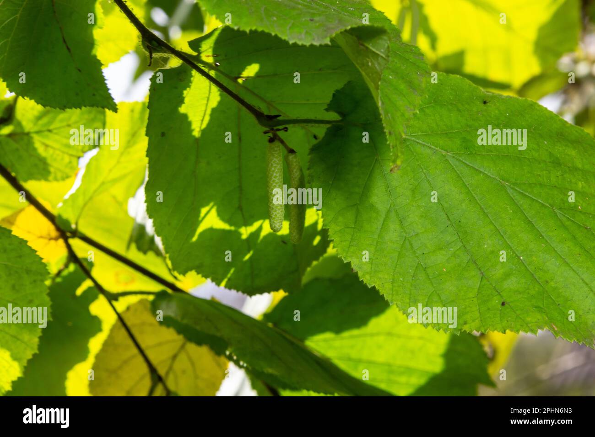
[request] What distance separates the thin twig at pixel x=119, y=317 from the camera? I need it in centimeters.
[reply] 30.9 cm
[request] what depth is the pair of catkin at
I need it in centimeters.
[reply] 25.4 cm
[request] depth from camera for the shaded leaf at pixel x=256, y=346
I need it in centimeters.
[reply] 29.1 cm
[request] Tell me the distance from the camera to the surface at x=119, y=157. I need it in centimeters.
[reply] 35.2 cm
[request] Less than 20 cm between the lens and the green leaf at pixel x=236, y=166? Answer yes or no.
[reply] no
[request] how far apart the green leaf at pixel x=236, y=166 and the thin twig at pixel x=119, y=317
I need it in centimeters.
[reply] 7.2 cm
